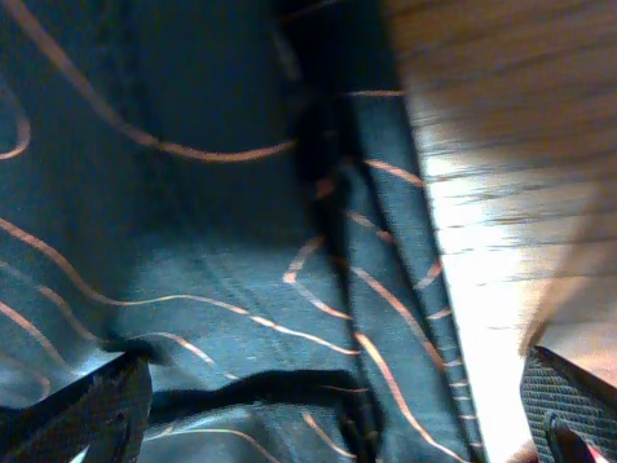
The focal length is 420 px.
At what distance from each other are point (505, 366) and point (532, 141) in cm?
5.9

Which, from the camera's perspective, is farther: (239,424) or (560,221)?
(239,424)

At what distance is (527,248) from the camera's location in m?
0.08

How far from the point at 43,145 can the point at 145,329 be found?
44 millimetres

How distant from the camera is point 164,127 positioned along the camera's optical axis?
68 millimetres

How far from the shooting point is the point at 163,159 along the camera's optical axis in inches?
2.80

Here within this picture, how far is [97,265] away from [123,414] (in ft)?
0.10

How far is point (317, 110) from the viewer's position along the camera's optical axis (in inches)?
2.64

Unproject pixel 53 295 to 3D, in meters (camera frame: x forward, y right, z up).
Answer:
(0.095, -0.056, -0.014)

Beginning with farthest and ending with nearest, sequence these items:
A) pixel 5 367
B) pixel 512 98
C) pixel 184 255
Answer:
pixel 5 367 → pixel 184 255 → pixel 512 98

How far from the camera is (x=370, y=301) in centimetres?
8.9

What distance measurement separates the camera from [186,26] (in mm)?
60

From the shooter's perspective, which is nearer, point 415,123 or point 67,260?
point 415,123

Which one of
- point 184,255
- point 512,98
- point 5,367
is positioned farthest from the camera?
point 5,367

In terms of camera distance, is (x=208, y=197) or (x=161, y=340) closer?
(x=208, y=197)

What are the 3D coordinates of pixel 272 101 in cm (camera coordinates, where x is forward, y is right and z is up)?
(6.4, -0.5, 2.0)

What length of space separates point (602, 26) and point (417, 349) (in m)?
0.07

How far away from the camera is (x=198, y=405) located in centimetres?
11.2

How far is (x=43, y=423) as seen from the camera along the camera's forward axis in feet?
0.21

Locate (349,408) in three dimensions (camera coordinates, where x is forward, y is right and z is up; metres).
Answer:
(0.108, 0.011, -0.046)

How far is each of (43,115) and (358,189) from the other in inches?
2.12

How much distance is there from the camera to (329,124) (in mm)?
68

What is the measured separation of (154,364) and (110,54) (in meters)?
0.07
